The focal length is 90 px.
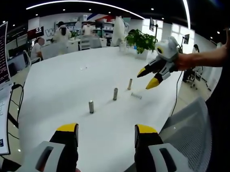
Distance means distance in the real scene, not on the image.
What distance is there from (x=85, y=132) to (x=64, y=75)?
41.3 centimetres

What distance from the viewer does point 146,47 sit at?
32.54 inches

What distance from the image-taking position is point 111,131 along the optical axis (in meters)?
0.245

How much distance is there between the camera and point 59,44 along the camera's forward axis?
1047 millimetres

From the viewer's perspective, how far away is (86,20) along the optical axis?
4.267m

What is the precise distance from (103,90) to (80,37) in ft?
9.581

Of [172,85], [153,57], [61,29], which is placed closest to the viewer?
[172,85]

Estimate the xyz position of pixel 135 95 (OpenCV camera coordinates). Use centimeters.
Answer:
(9.5, 4.6, 39.4)

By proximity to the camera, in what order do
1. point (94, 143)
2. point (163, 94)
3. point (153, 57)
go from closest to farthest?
1. point (94, 143)
2. point (163, 94)
3. point (153, 57)

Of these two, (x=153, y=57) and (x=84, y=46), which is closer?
(x=153, y=57)

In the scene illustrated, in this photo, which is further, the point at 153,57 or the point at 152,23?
the point at 152,23

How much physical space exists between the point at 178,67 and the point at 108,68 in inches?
18.36

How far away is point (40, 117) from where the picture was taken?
0.225 m

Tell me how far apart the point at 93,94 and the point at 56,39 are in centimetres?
240.5

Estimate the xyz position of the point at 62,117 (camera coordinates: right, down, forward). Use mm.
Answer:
(-185, 114, 255)

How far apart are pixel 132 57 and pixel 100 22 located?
12.242 feet

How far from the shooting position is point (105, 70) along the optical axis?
0.594m

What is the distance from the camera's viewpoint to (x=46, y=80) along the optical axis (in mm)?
420

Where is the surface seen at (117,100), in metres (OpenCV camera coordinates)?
(0.011, 0.061, 0.362)

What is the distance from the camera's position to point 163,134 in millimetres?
252

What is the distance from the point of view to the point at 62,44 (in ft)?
3.548

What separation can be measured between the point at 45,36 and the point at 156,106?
6410 millimetres
